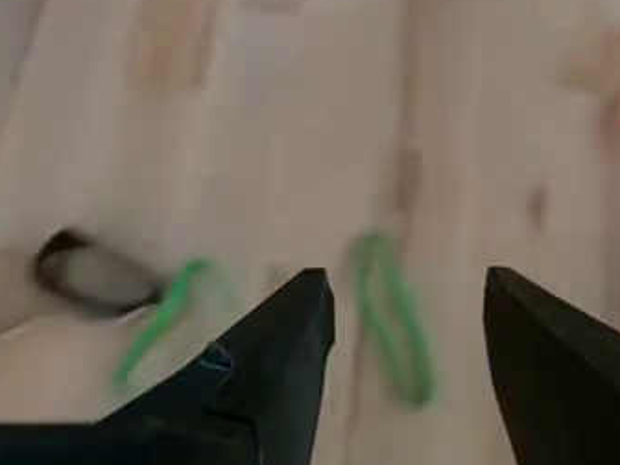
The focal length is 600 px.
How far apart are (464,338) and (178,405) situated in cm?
23.0

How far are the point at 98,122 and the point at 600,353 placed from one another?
0.269 meters

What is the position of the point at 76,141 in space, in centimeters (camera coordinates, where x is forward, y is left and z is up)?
(29.2, 10.9, 4.3)

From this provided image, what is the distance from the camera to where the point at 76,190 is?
28.7cm

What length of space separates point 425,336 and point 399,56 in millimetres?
142

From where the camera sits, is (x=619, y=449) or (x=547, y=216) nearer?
(x=619, y=449)

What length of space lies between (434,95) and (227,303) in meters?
0.145

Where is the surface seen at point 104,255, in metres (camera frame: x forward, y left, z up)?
(0.280, 0.092, -0.010)

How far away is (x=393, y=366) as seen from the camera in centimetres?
27.2

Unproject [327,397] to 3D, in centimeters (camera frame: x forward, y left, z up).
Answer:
(26.9, -0.8, -7.2)

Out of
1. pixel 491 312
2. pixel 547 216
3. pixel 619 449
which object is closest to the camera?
pixel 619 449

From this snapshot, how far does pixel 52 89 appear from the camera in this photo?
0.297 meters

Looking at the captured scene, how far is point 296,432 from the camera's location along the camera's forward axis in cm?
7.9

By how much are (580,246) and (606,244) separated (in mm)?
14

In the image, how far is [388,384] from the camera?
0.270m

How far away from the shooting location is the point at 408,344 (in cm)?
27.4

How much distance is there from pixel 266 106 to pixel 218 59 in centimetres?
3.5

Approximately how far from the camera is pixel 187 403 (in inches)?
2.49

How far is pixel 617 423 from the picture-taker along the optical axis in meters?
0.063

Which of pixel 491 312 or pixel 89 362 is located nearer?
pixel 491 312

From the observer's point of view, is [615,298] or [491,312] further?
[615,298]

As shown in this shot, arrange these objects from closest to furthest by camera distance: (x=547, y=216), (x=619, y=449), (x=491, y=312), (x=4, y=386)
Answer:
(x=619, y=449) → (x=491, y=312) → (x=4, y=386) → (x=547, y=216)

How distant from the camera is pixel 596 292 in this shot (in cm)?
28.0
